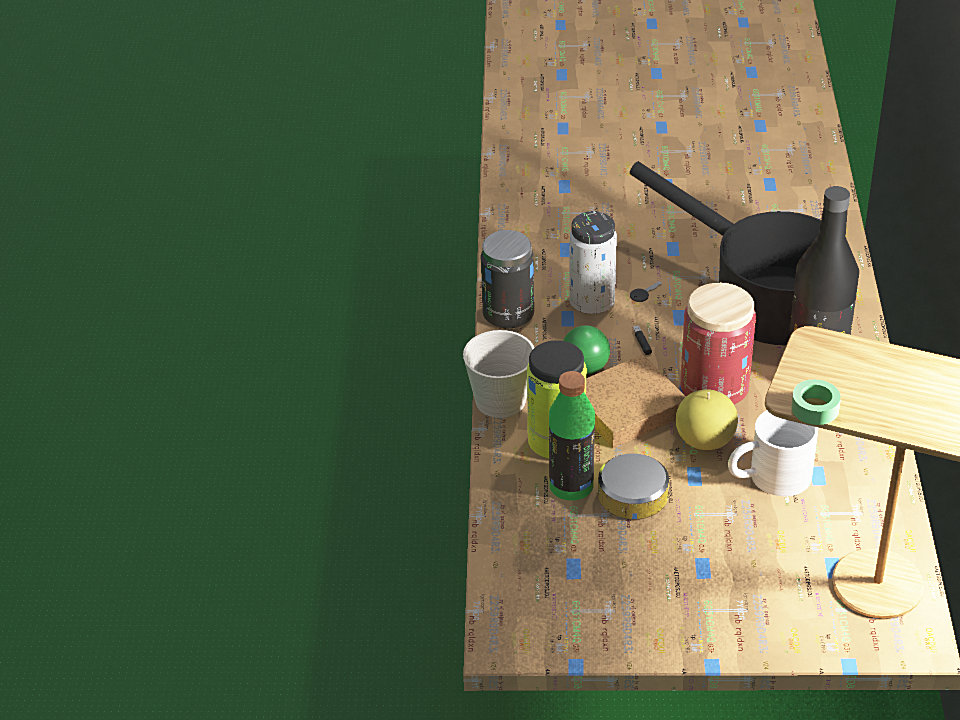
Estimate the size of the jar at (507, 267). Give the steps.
Actual span ≈ 13.1 cm
Edges: (507, 230), (507, 327)
Apparent span = 327 - 230 = 97 px
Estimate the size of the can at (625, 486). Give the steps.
Actual span ≈ 8.3 cm
Edges: (598, 486), (668, 486)
Apparent span = 668 - 598 = 70 px
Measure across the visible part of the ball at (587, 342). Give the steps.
Actual span ≈ 6.0 cm
Edges: (577, 327), (603, 366)
Apparent span = √((603 - 577)² + (366 - 327)²) = 47 px
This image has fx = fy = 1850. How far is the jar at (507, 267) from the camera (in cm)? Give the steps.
Distance from the camera = focal length · actual span / apparent span = 1850 · 13.1 / 97 = 249.8 cm
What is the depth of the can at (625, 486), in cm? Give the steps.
Distance from the camera = focal length · actual span / apparent span = 1850 · 8.3 / 70 = 219.4 cm
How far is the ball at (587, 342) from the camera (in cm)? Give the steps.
Distance from the camera = focal length · actual span / apparent span = 1850 · 6.0 / 47 = 236.2 cm
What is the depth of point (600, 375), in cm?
236.4
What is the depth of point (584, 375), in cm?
222.2
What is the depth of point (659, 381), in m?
2.352
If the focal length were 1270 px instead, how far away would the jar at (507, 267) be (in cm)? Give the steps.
Distance from the camera = focal length · actual span / apparent span = 1270 · 13.1 / 97 = 171.5 cm
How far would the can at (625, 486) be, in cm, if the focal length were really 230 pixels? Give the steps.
Distance from the camera = focal length · actual span / apparent span = 230 · 8.3 / 70 = 27.3 cm
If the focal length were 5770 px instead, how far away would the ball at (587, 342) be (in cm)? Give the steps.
Distance from the camera = focal length · actual span / apparent span = 5770 · 6.0 / 47 = 736.6 cm
